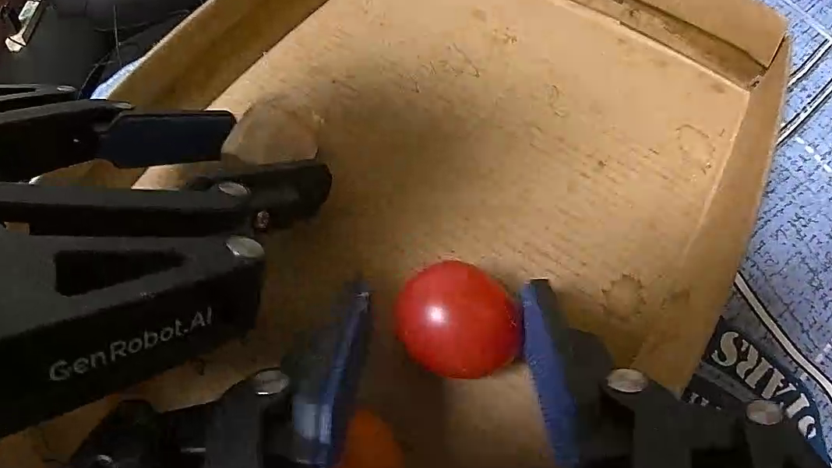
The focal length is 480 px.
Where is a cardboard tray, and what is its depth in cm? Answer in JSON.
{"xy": [531, 97], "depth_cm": 17.7}
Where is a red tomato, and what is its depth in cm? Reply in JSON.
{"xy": [458, 321], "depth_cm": 10.4}
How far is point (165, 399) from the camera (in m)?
0.124
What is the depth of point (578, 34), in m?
0.194
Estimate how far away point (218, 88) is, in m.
0.196
